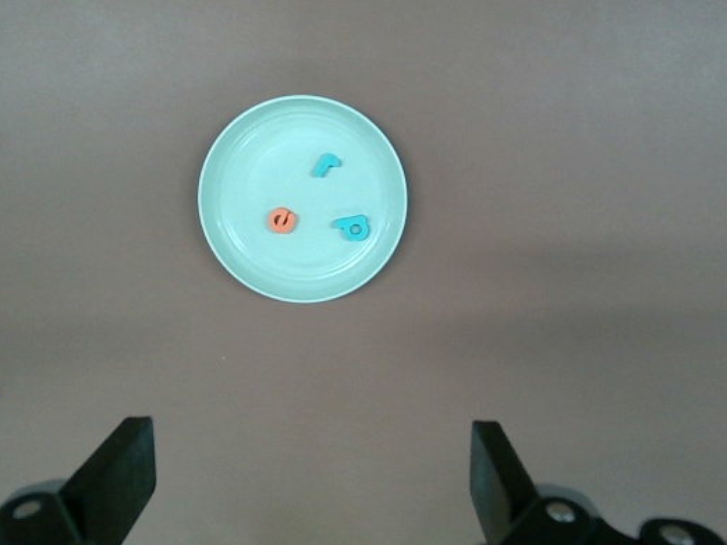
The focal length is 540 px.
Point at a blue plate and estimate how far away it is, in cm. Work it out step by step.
Position in the image: (301, 186)
Edges: (198, 199), (405, 199)
Size in pixels = 405 - 198 = 207 px
Real size ≈ 19.7 cm
Distance from the camera = focal length * real size / size in pixels = 540 * 19.7 / 207 = 51.4 cm
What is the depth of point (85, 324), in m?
0.563
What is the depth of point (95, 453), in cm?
12.7
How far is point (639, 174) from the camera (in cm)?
53.7
